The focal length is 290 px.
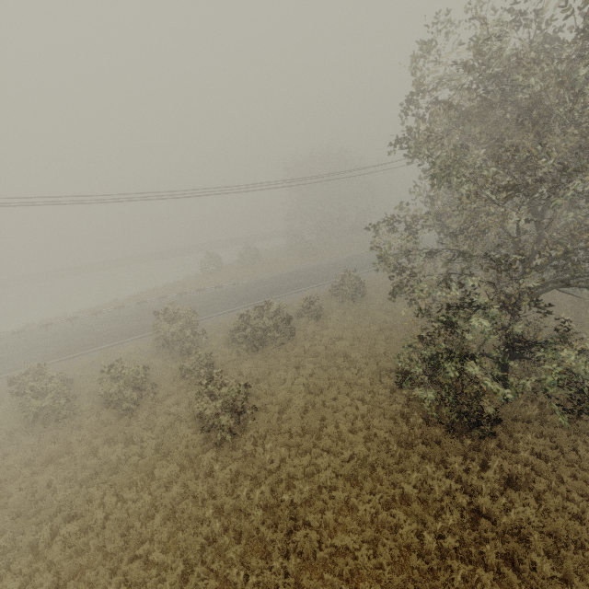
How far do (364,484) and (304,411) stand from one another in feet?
15.6

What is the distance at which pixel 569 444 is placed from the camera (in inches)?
447

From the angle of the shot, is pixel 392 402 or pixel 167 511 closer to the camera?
pixel 167 511

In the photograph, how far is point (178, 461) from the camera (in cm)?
1253

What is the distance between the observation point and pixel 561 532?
857cm

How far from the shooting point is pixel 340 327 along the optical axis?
2173cm

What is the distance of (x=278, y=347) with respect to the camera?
2031cm

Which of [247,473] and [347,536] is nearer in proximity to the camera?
[347,536]

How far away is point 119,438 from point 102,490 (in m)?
2.55

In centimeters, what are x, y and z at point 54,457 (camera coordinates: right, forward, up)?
(-1089, 1338, -742)

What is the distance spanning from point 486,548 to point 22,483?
17080mm

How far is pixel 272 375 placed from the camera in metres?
17.3

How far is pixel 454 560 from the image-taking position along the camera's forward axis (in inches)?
320

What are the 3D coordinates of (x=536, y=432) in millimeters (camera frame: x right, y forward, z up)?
(9414, 11477, -5362)

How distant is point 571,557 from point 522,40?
47.5ft

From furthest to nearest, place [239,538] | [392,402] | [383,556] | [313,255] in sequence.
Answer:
[313,255] > [392,402] > [239,538] > [383,556]

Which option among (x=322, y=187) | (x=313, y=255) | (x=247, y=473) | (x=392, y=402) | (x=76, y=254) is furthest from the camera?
(x=76, y=254)

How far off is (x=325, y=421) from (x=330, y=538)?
4.93m

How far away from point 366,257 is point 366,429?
2933 centimetres

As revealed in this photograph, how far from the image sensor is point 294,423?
1362 centimetres

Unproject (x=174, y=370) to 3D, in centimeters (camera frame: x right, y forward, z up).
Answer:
(-782, 1917, -494)

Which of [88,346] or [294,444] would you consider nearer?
[294,444]
